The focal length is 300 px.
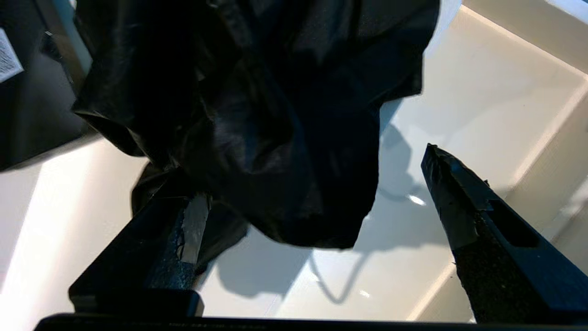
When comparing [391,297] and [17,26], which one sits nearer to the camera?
[17,26]

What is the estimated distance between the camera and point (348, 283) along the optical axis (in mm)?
339

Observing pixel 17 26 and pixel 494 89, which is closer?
pixel 17 26

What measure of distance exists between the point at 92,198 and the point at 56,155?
4.0 cm

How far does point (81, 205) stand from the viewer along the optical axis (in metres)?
0.23

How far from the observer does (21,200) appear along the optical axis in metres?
0.23

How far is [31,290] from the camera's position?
0.817ft

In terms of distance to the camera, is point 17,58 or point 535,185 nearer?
point 17,58

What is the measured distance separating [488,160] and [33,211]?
0.41 meters

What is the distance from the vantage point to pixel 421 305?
1.125ft

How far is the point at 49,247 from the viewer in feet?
0.78

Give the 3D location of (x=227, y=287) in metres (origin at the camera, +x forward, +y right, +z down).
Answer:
(0.233, -0.054, 0.095)

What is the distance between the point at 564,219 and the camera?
25.3 cm

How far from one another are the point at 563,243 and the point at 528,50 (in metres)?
0.17

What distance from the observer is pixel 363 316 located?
1.144ft

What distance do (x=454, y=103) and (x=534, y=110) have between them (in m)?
0.08

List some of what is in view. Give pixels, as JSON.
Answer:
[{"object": "loose fabric", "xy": [257, 115]}]

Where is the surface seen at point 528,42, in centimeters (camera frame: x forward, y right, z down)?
(26.5, 21.2, -11.3)
